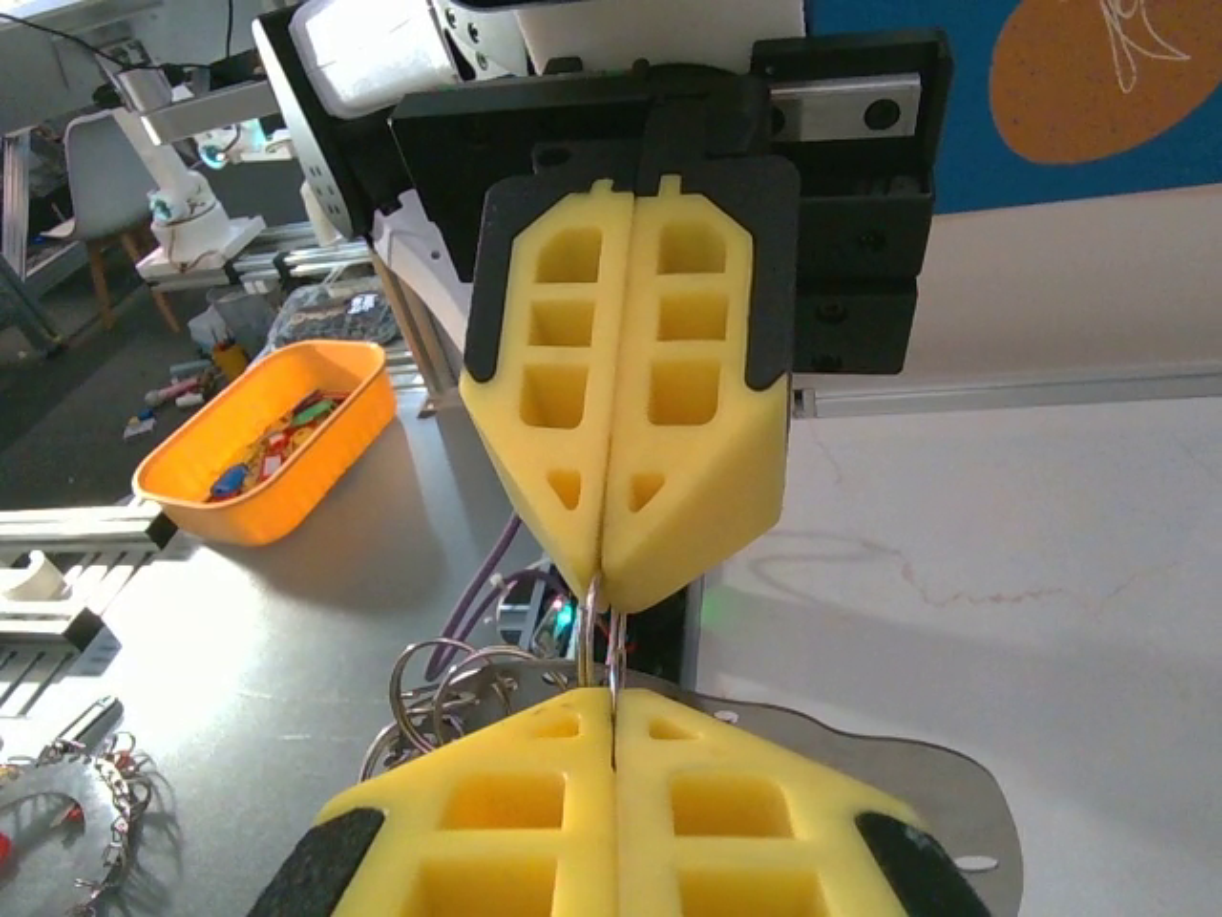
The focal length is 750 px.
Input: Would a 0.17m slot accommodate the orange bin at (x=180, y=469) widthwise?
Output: Nope.
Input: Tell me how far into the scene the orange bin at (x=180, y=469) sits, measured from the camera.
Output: 70.5cm.
